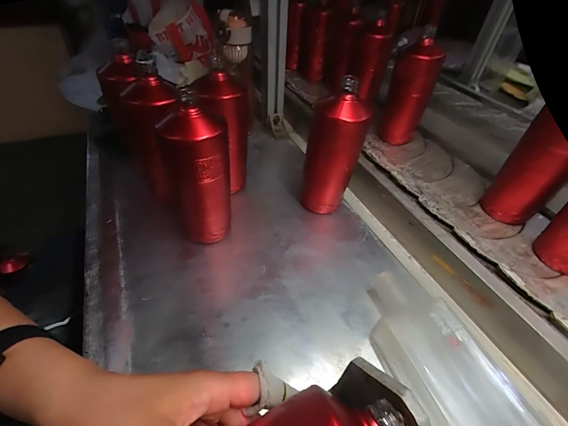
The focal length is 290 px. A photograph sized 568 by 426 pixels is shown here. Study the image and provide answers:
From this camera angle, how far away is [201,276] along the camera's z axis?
393 millimetres

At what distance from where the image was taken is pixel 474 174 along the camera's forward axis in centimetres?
58.6

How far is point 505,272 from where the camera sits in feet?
1.302

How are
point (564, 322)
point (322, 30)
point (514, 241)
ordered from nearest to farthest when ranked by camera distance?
point (564, 322)
point (514, 241)
point (322, 30)

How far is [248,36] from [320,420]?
0.705 metres

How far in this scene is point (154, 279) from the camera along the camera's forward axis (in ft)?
1.263

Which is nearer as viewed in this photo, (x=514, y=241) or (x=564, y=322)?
(x=564, y=322)

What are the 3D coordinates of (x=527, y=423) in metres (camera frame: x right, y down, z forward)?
(0.222, 0.192, 0.263)

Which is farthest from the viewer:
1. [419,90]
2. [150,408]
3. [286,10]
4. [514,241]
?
[286,10]

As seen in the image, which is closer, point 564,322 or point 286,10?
point 564,322

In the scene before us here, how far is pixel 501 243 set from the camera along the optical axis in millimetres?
448

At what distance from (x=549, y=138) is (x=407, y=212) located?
0.205 meters

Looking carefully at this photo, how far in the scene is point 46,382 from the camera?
186mm

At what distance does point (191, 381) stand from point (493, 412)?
0.275 meters

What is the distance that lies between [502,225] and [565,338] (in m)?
0.191

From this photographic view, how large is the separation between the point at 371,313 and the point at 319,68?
2.742 feet

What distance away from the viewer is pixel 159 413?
173 millimetres

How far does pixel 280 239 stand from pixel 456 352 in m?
0.263

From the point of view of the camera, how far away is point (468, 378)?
0.937 feet

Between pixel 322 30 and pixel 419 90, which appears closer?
pixel 419 90

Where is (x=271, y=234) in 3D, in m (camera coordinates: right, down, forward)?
(-0.020, 0.035, 0.466)

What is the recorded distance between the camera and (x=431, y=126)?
71.1 cm

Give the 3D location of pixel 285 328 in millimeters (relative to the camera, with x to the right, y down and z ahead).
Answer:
(1, 140, 348)
